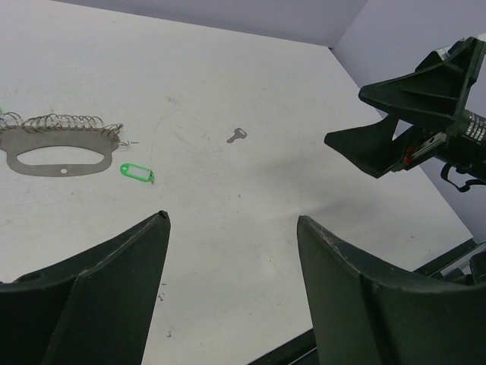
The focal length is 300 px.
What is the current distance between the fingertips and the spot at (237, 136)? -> around 0.433 m
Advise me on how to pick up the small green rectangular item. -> Pinch it gently across its narrow sides, keeping the fingertips low against the surface.
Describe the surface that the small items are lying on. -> They are lying on a plain, smooth white tabletop.
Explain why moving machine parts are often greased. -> Grease reduces friction between the parts, so they wear more slowly and run more smoothly.
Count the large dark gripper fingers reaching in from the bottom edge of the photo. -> Two fingers.
